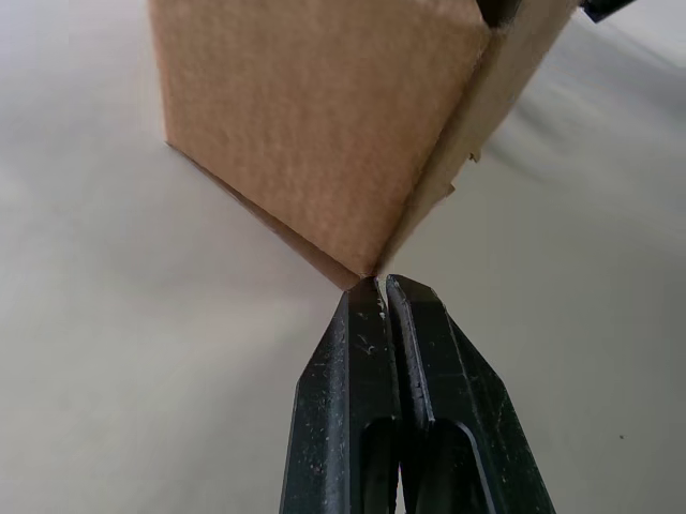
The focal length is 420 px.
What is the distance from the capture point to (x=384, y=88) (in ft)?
0.223

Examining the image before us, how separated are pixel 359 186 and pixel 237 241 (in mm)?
41

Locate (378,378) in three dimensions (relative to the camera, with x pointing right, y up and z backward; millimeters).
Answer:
(5, -18, -63)

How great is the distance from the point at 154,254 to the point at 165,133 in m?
0.037

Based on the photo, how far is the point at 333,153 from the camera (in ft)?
0.274

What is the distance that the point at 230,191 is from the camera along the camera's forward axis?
11.5 centimetres

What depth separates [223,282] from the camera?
10.5cm

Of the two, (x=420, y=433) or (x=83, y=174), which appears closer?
(x=420, y=433)

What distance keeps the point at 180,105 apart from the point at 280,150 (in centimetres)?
3.2

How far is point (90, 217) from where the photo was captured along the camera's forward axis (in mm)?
105

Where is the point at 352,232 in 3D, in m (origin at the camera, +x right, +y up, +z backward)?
(0.002, 0.005, -0.096)

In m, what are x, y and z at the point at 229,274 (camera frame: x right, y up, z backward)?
(-0.029, -0.005, -0.106)

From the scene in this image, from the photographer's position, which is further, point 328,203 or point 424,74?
point 328,203

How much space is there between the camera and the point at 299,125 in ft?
0.278

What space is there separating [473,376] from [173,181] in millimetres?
93

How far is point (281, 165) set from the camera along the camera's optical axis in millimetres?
96

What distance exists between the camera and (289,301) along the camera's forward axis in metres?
0.105

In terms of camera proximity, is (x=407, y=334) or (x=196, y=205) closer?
(x=407, y=334)

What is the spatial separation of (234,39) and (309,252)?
0.168 ft

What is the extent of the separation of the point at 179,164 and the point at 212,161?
0.012 metres

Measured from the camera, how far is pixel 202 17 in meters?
0.083
